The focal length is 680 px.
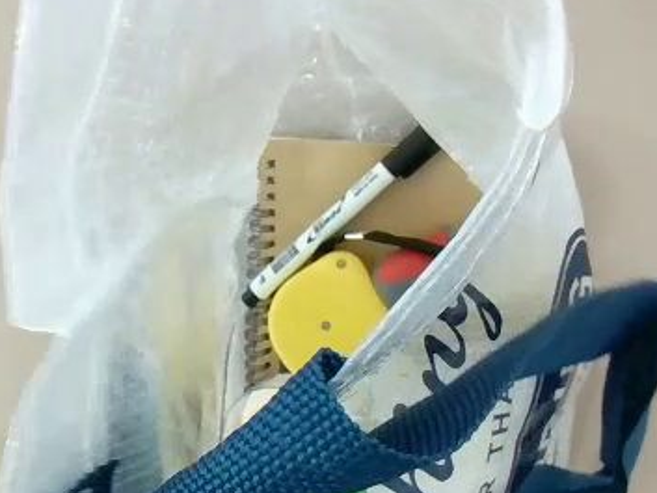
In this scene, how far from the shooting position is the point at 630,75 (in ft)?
1.010

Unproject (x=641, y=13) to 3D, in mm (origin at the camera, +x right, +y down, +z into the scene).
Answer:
(156, -118, 303)

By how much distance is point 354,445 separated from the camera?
3.86 inches

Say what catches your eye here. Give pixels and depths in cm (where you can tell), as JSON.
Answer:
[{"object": "navy strap handle", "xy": [276, 451], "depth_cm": 9.8}, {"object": "spiral notebook", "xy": [315, 203]}]

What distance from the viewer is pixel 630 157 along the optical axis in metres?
0.312

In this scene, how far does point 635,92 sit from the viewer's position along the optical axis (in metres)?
0.308

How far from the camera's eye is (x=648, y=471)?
12.63 inches

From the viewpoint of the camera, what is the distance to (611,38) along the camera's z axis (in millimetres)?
308

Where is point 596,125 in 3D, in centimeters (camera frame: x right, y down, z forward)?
(13.1, -6.1, 31.5)

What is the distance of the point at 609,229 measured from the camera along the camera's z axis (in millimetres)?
318

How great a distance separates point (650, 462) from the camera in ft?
1.050
